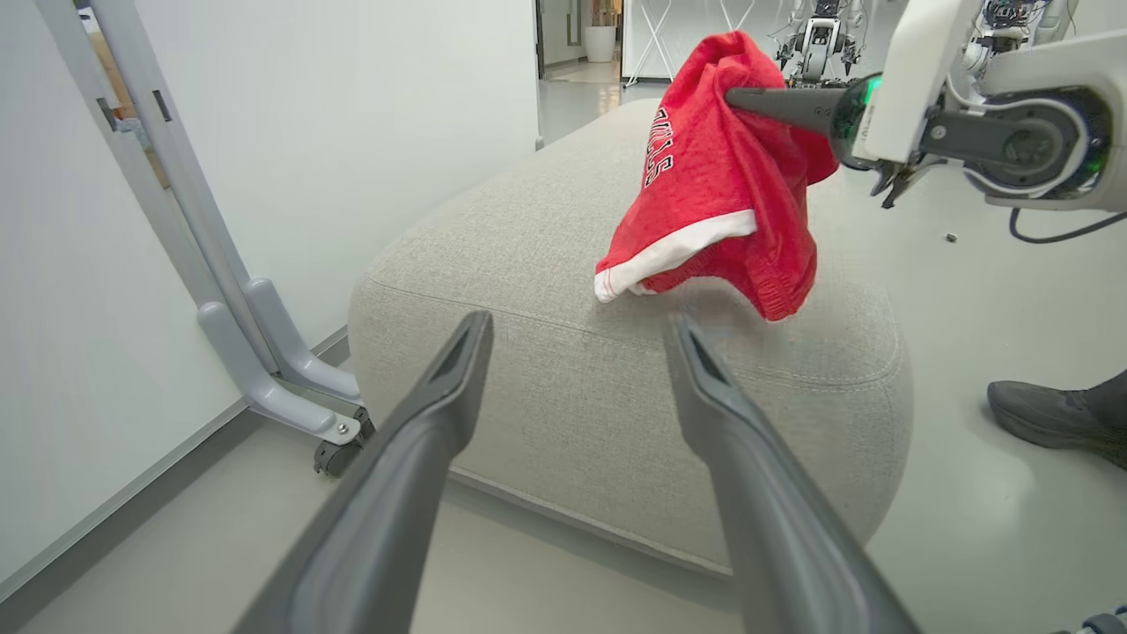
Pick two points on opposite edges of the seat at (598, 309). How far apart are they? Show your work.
True size ~ 53.6 cm
Endpoints: (419, 222), (906, 460)
Apparent size = sqrt((906 - 419)**2 + (460 - 222)**2) = 542 px
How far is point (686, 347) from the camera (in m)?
0.102
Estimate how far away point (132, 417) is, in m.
0.539
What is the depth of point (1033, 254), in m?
1.134
